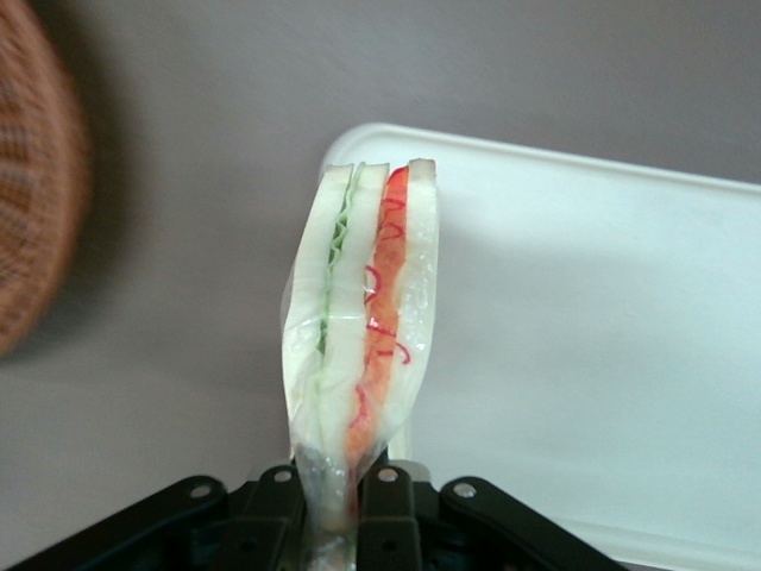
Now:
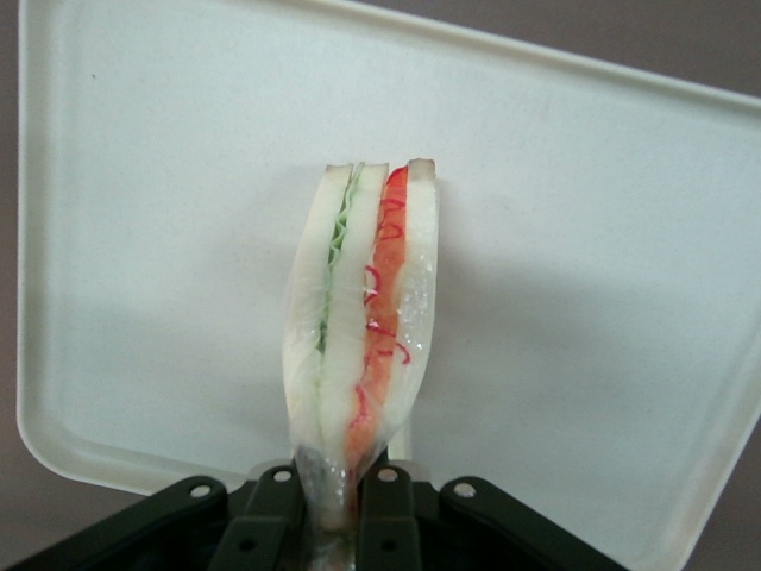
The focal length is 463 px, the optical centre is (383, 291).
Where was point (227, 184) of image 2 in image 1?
[467, 286]
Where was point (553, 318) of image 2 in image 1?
[721, 371]
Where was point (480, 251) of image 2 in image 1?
[665, 325]
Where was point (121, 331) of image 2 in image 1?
hidden
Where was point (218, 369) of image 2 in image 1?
[449, 421]
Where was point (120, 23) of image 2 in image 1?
hidden
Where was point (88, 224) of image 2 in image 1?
hidden
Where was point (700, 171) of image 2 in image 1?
out of view
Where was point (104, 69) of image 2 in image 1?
hidden
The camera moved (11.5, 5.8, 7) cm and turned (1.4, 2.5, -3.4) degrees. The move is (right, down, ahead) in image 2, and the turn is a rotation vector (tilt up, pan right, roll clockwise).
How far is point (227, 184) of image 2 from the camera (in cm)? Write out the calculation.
Match in image 1: (467, 286)
Lens distortion: small
Corrected for the turn = (467, 286) rotated by (-1.4, -2.5, 3.4) degrees = (446, 302)
Parallax in x = 446 - 227 = 219 px
Pixels from centre = 446 - 383 = 63 px
Depth = (focal length × move right - pixels from centre × move ahead) / parallax = (463 × 11.5 - 63 × 7) / 219 = (5324.5 - 441) / 219 = 4883.5 / 219 = 22.3 cm
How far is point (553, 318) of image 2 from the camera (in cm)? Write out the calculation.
Match in image 1: (721, 371)
Lens distortion: small
Corrected for the turn = (721, 371) rotated by (-1.4, -2.5, 3.4) degrees = (687, 399)
Parallax in x = 687 - 553 = 134 px
Pixels from centre = 687 - 383 = 304 px
Depth = (focal length × move right - pixels from centre × move ahead) / parallax = (463 × 11.5 - 304 × 7) / 134 = (5324.5 - 2128) / 134 = 3196.5 / 134 = 23.9 cm
